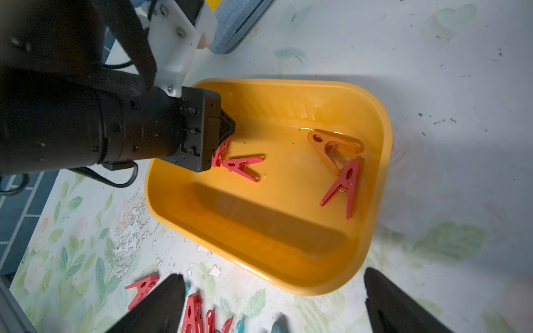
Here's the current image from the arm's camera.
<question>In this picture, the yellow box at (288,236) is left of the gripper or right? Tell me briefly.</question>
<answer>Right!</answer>
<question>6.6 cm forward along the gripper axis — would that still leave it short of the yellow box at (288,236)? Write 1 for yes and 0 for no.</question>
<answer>1</answer>
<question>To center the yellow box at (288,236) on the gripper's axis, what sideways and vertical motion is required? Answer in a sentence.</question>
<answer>The gripper should go 2.1 cm to the right and 6.8 cm down.</answer>
